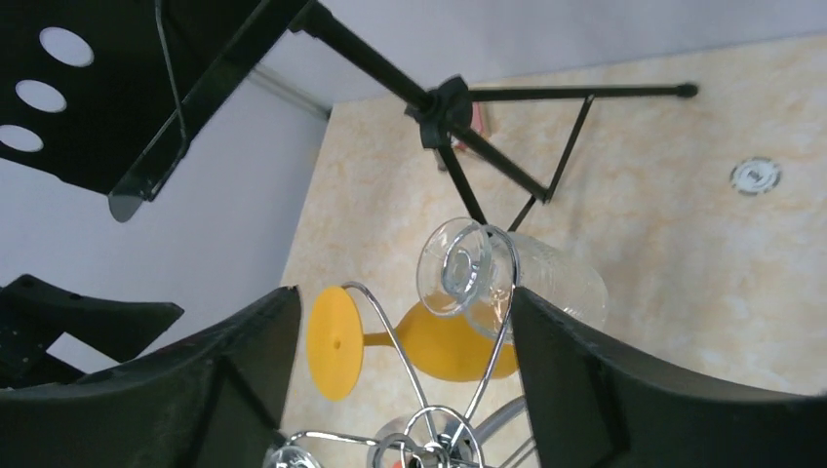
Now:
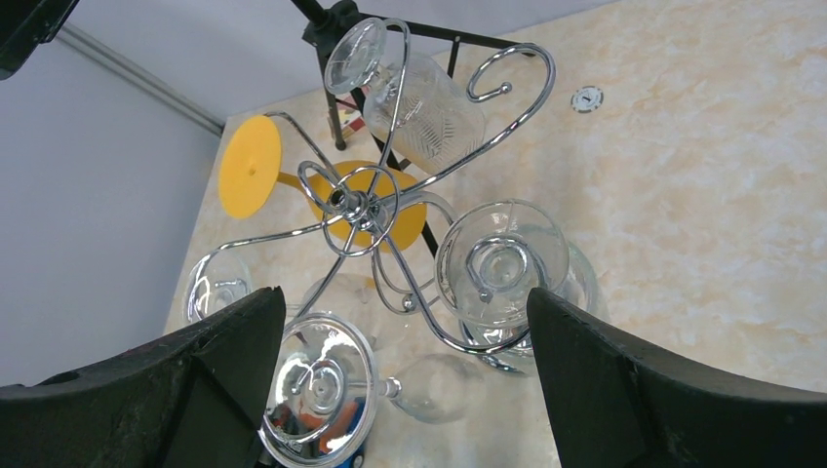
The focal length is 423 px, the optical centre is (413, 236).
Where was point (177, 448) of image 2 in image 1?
on the gripper
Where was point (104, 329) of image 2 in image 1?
[223, 309]
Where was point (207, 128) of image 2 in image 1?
[313, 114]
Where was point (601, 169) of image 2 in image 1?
[755, 277]
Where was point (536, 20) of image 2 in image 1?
[703, 46]
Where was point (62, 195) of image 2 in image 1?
[188, 192]
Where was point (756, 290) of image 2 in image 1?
out of view
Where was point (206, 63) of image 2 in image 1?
[313, 60]
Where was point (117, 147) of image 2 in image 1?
[233, 142]
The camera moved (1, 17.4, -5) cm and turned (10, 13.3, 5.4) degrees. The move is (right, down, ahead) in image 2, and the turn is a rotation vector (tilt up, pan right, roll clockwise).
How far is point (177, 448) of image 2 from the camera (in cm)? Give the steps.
Same point in image 1: it moves with the camera, so can't triangulate
Depth ≈ 8.1 cm
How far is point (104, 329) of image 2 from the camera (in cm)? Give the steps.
Same point in image 1: (223, 309)
Lens distortion: small
With the camera's turn undone = (223, 309) rotated by (-10, -13.3, -5.4) degrees = (86, 433)
Shift in y = 433 - 329 = 104 px
Pixels from centre = 433 - 236 = 197 px
Depth = (focal length · move down - pixels from centre · move ahead) / shift = (423 · 17.4 - 197 · (-5)) / 104 = (7360.2 - (-985)) / 104 = 8345.2 / 104 = 80.2 cm
